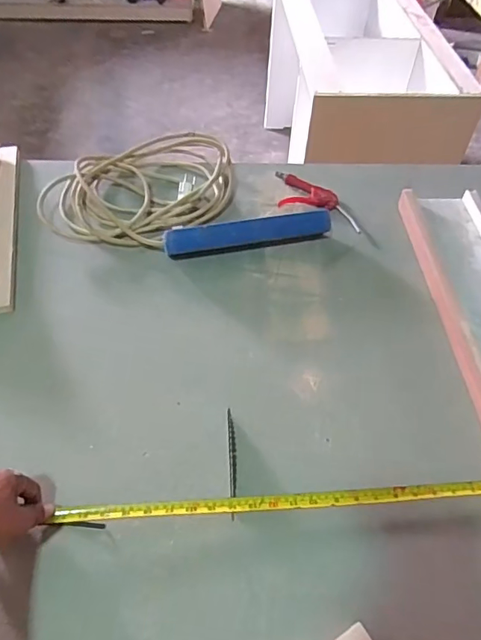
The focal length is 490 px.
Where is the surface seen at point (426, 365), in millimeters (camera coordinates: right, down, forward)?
(282, 68, 743)

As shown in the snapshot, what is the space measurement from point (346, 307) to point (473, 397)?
0.778 ft

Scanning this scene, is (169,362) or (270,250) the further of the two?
(270,250)

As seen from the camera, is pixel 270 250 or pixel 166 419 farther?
pixel 270 250

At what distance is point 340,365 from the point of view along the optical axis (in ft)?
2.49

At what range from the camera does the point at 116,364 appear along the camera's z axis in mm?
736

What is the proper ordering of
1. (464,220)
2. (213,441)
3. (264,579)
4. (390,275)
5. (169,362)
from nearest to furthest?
(264,579) < (213,441) < (169,362) < (390,275) < (464,220)

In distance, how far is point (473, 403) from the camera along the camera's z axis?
0.71 metres

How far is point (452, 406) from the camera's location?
2.308 feet

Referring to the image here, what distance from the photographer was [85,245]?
90.6cm

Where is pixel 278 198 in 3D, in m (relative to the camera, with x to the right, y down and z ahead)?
(0.077, -0.249, 1.007)

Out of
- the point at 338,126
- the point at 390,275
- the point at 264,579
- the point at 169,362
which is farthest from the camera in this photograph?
the point at 338,126

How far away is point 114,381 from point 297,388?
0.878ft

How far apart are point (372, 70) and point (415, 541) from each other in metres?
1.75

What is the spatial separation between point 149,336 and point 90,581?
1.156ft

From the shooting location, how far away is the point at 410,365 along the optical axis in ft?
2.45

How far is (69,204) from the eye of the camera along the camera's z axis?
96.9cm

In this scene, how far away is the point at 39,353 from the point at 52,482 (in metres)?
0.21

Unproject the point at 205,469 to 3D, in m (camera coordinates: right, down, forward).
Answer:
(-0.046, 0.197, 0.645)

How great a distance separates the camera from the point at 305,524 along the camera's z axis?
0.59 m

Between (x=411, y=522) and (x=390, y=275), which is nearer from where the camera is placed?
(x=411, y=522)

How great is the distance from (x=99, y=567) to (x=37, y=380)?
282 millimetres

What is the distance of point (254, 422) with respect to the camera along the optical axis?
27.06 inches
